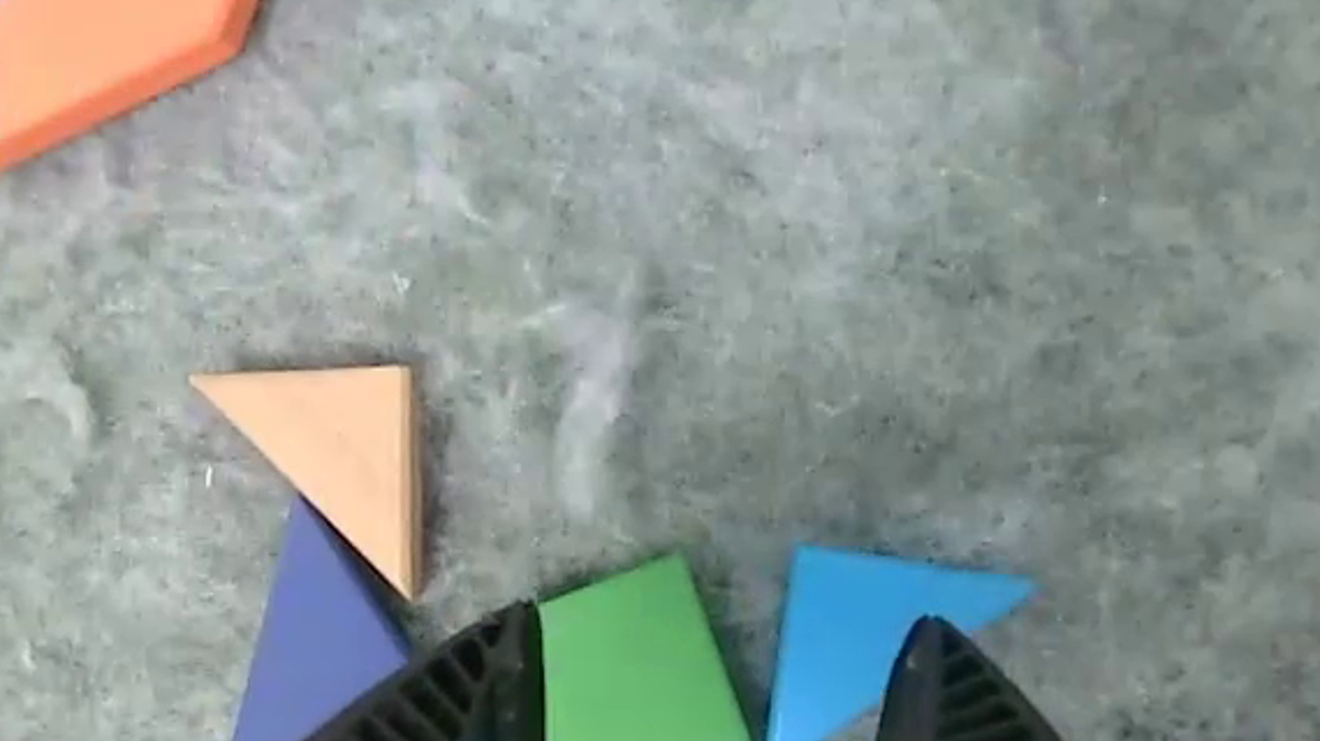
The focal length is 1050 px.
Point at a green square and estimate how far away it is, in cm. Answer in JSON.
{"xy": [644, 728], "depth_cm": 16.1}
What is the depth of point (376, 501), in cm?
16.4
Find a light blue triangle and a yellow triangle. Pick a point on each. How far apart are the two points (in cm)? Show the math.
Light blue triangle: pixel (851, 612), depth ≈ 15.8 cm
Yellow triangle: pixel (336, 427), depth ≈ 16.5 cm
Offset in the image plane ≈ 8.4 cm
Depth offset = 16.5 - 15.8 = 0.7 cm
Total distance = sqrt(offset in the image plane^2 + depth offset^2) = sqrt(8.4^2 + 0.7^2) = 8.4 cm
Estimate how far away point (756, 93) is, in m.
0.17
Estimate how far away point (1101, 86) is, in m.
0.16
